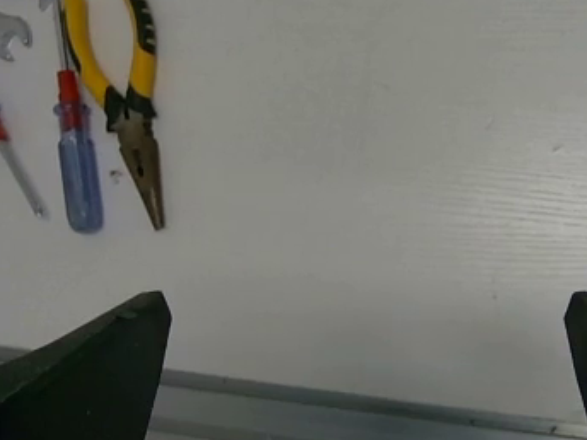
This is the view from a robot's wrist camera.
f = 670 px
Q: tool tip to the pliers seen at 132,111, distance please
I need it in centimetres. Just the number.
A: 30.8
